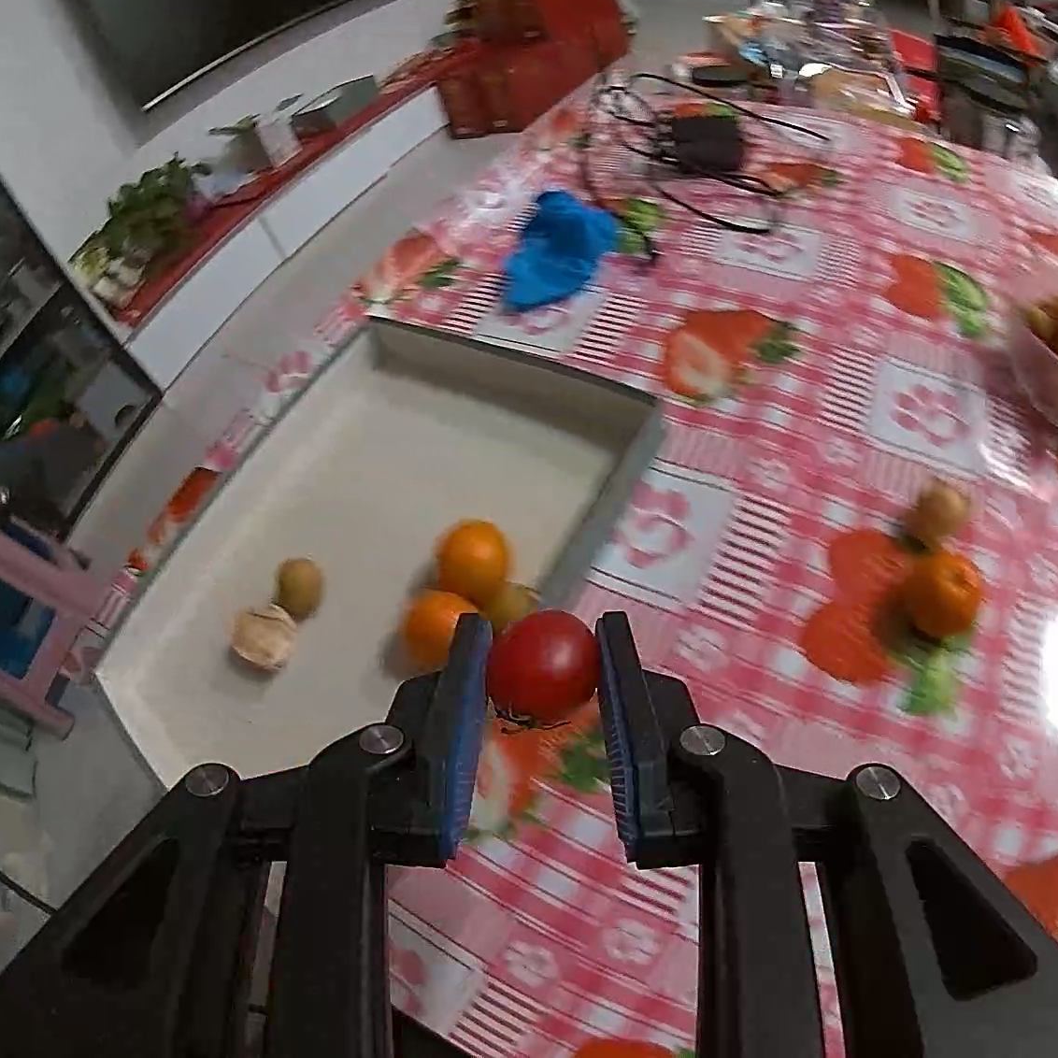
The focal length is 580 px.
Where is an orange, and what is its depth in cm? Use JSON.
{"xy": [472, 553], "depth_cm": 23.9}
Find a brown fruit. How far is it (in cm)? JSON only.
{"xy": [301, 583], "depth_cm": 25.8}
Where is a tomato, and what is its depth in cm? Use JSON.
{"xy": [545, 659], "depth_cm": 9.9}
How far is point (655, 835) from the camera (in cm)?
6.1
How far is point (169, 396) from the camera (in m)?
1.35
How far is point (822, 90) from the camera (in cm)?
64.9
